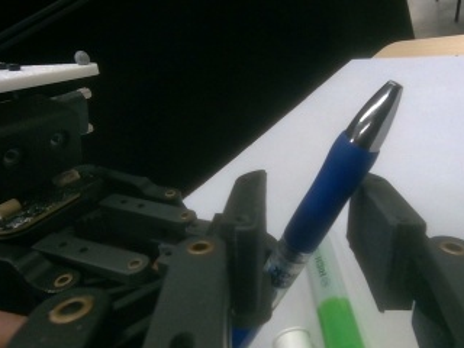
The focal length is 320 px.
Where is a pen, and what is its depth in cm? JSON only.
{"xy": [334, 308], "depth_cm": 21.6}
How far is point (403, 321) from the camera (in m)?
0.201
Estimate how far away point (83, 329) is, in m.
0.052
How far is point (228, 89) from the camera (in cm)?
110.5
